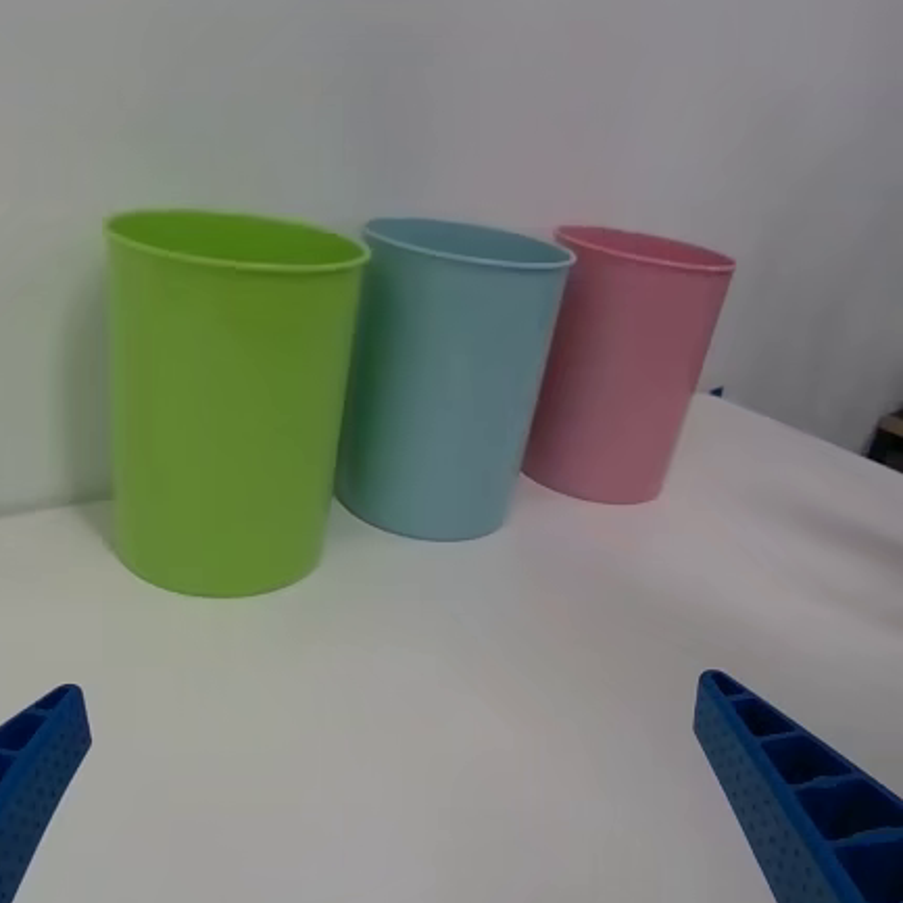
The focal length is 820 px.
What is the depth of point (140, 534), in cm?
51.4
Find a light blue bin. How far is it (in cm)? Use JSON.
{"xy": [449, 349], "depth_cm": 54.9}
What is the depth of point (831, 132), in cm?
99.3
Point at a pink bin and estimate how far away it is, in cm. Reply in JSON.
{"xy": [630, 345], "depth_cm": 64.7}
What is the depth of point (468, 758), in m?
0.421
